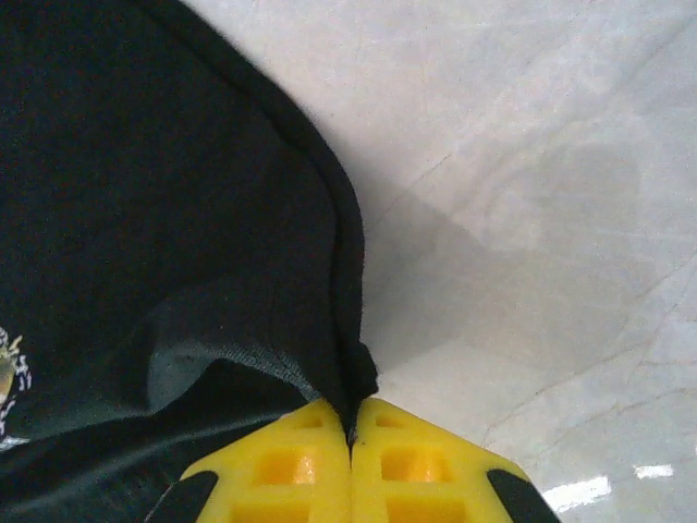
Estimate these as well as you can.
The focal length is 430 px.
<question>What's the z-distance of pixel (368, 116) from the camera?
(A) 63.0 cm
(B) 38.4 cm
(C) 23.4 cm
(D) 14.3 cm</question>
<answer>D</answer>
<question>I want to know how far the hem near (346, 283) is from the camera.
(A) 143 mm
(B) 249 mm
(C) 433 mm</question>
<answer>A</answer>
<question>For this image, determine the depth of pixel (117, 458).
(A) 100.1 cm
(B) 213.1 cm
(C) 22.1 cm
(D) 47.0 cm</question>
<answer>C</answer>
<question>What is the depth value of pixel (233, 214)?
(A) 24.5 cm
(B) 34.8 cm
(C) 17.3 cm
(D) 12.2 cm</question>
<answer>C</answer>
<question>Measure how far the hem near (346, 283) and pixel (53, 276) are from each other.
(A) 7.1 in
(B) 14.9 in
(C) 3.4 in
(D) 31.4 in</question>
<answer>A</answer>
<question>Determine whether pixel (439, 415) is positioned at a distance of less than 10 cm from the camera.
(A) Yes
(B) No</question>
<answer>B</answer>
